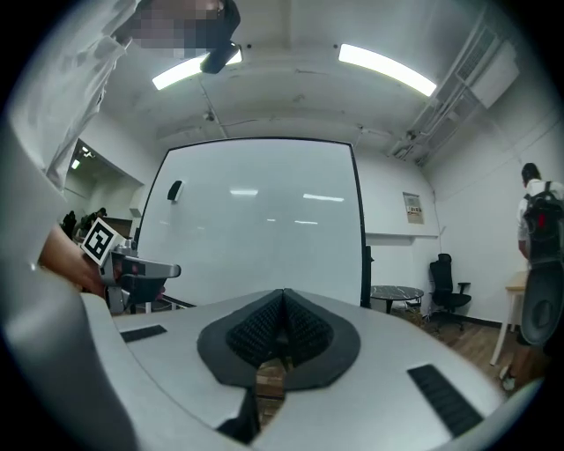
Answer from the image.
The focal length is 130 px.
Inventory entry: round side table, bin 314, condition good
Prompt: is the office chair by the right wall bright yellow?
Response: No, that office chair is black.

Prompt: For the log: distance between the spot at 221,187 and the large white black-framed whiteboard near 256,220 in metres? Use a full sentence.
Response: The distance from the spot at 221,187 to the large white black-framed whiteboard near 256,220 is 0.26 m.

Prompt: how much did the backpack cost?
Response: Can't tell from the photo.

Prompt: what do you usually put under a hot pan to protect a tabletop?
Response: A trivet.

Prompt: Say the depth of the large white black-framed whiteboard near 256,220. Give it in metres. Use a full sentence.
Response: The large white black-framed whiteboard near 256,220 is at a depth of 0.58 m.

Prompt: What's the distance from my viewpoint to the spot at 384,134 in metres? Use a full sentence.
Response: From the look of it, the spot at 384,134 is 1.74 m from the camera.

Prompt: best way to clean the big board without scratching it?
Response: Wipe gently with a soft cloth.

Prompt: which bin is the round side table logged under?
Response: The round side table is logged under bin 314.

